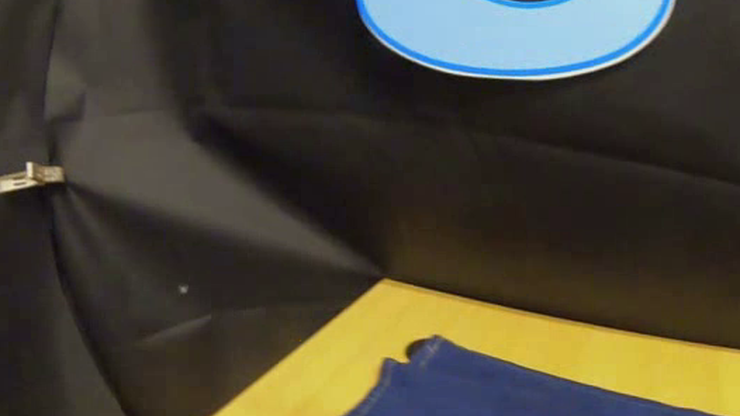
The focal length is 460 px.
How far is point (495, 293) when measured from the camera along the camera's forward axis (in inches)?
21.66

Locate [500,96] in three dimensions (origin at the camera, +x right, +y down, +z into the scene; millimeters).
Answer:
(110, -115, 377)

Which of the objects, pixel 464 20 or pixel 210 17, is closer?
pixel 464 20

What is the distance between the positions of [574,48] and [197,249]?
1.828ft

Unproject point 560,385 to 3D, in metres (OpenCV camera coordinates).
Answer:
(0.189, 0.210, 0.400)

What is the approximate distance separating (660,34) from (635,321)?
383 millimetres

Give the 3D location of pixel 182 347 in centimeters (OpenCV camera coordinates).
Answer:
(-30.3, 22.7, 62.5)

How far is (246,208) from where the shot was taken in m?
0.62

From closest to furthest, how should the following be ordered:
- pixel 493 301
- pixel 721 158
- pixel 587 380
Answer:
pixel 721 158 < pixel 587 380 < pixel 493 301

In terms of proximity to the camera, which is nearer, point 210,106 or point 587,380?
point 587,380

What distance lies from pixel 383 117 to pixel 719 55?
1.064 feet

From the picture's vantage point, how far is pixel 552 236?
446 mm

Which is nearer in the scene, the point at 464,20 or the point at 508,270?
the point at 464,20

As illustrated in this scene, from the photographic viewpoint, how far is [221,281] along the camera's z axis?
647 mm

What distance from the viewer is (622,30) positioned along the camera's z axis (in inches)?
11.28

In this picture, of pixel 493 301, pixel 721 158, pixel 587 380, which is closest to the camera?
pixel 721 158

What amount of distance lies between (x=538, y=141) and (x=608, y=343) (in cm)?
30.5

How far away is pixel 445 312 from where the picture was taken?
57.8 cm

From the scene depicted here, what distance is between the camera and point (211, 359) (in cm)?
64.7

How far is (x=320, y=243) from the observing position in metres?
0.63

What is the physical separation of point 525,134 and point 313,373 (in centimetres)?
36.8

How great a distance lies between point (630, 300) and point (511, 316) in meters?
0.16

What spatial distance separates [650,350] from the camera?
0.44 m
